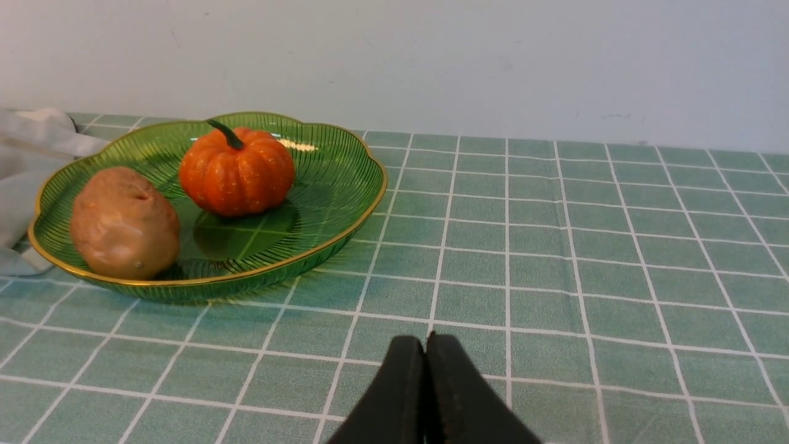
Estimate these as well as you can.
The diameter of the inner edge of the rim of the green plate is 22.7 centimeters.
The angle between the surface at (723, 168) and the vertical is 90 deg.
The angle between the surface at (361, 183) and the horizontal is 49 deg.
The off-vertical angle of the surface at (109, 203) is 69 deg.
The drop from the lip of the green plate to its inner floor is 3.7 centimeters.
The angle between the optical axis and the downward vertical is 56 deg.
